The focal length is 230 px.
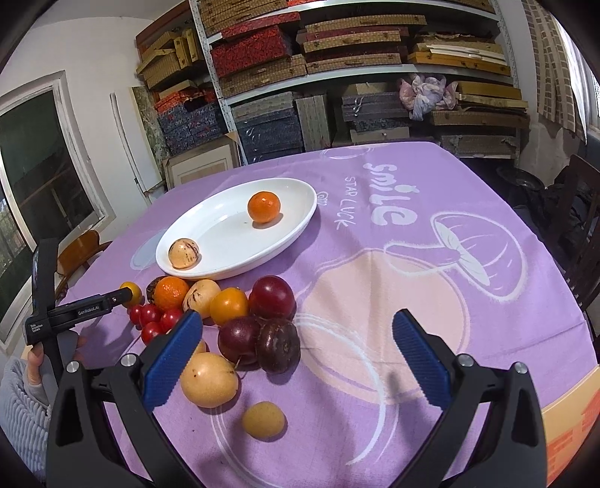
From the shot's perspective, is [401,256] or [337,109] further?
[337,109]

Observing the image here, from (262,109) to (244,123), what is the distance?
151 mm

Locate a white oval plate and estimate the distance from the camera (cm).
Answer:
(224, 222), 38.2 cm

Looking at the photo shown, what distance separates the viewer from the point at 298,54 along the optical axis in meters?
0.950

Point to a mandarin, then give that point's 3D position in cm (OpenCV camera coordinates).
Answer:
(171, 293), at (-13.3, 4.9, 21.6)

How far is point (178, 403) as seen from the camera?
0.487 feet

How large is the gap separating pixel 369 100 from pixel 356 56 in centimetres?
27.1

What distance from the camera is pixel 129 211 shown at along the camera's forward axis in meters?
1.250

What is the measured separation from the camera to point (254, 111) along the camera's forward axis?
1.224m

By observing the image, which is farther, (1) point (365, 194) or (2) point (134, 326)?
(1) point (365, 194)

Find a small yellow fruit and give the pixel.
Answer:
(263, 418)

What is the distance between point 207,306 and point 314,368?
4.58 inches

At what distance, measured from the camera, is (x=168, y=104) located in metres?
1.286

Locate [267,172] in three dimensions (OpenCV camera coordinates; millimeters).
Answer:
(-75, -196, 583)

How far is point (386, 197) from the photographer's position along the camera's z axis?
1.101ft

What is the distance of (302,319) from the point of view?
196 mm

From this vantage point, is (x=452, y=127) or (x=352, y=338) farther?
(x=452, y=127)

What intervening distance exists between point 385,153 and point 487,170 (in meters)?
1.030

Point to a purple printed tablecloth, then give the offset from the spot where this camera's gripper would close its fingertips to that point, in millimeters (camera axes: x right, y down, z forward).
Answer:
[375, 262], offset (80, -21, 97)

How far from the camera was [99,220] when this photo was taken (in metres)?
1.080

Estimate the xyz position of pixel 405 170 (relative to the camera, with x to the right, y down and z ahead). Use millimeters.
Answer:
(220, -156, 410)

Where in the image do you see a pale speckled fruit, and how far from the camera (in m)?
(183, 253), 0.278 m
